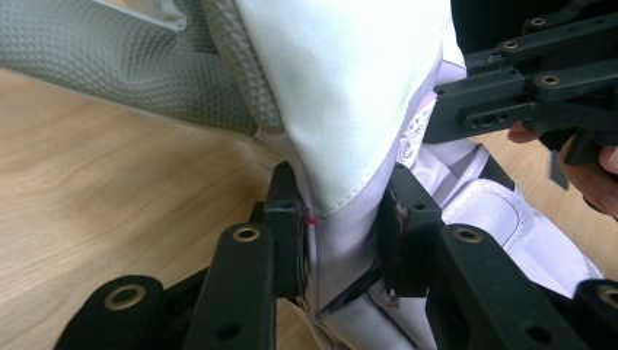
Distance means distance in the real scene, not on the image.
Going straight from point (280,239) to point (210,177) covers five inches.
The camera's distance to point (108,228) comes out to six inches.
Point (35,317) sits five inches from the camera.
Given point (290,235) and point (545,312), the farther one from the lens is point (290,235).
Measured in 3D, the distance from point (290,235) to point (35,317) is five inches.
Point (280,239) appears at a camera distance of three inches.
